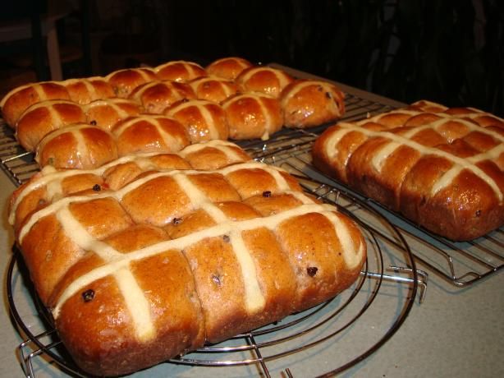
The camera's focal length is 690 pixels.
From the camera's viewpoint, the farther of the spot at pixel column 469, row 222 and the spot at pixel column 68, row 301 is the spot at pixel column 469, row 222.
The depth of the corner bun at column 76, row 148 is 24 in.
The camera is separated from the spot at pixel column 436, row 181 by 22 in.
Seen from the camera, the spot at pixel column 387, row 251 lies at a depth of 21 in.
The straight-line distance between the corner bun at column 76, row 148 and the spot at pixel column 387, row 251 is 11 in.
